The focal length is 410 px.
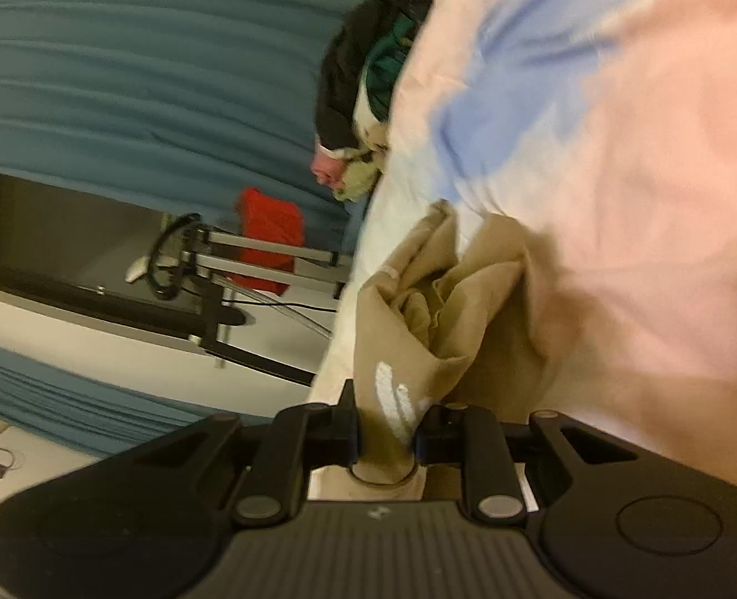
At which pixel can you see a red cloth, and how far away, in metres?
(272, 219), 1.206 metres

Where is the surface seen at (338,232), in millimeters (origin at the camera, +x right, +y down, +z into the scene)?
(-112, -253, 1541)

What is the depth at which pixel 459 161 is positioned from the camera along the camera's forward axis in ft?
1.107

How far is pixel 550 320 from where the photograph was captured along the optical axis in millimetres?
202

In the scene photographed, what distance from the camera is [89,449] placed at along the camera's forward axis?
182.9cm

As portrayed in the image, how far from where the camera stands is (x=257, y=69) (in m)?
1.325

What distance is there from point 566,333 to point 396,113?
1.362 ft

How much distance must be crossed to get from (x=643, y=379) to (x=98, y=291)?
2.196 meters

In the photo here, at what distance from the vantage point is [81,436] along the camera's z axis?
1.793 m

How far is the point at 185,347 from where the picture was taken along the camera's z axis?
1846 mm

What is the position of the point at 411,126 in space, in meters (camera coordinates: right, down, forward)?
(0.049, -0.202, 0.451)

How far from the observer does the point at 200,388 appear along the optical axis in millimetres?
1909

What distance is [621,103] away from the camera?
166 mm

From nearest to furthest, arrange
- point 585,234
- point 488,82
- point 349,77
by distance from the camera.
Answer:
1. point 585,234
2. point 488,82
3. point 349,77

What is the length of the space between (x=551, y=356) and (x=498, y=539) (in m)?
0.164

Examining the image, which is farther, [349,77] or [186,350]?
[186,350]

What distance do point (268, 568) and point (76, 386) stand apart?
227.0 cm

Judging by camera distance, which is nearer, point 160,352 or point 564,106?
point 564,106
